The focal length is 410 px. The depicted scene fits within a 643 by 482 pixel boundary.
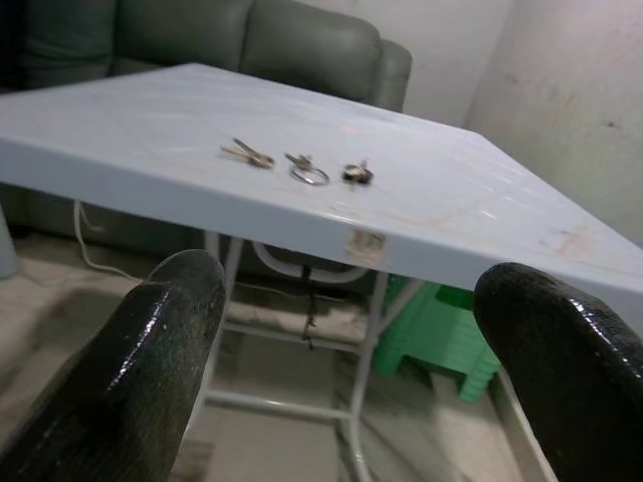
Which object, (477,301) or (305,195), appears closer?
(477,301)

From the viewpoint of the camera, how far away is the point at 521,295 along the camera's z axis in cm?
8.4

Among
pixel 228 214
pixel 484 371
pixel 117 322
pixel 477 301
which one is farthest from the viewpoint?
pixel 484 371

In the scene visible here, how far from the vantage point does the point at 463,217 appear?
0.442 m

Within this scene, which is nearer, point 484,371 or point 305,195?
point 305,195

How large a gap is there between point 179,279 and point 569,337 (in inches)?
2.83

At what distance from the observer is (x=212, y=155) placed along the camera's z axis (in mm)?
421

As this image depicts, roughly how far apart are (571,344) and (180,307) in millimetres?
68

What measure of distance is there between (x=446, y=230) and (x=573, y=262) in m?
0.130

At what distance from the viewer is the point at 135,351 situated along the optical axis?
0.060 m

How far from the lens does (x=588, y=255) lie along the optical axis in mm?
431

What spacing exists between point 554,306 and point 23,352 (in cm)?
122.3

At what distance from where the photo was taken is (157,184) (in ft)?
1.105

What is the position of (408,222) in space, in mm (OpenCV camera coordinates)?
(76, -14, 389)

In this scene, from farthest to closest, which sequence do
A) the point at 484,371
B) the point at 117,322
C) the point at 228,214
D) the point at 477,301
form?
the point at 484,371
the point at 228,214
the point at 477,301
the point at 117,322

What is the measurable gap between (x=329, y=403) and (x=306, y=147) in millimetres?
766

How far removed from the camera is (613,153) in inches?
39.39

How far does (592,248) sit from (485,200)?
130 millimetres

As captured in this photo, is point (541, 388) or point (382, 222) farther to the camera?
point (382, 222)

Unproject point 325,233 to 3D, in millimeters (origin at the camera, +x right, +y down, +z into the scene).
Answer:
(-3, -3, 355)

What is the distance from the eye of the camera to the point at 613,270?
0.409 m

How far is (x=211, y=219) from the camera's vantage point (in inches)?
13.66

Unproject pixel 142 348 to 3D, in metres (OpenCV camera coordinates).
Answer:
(-0.028, 0.017, 0.061)
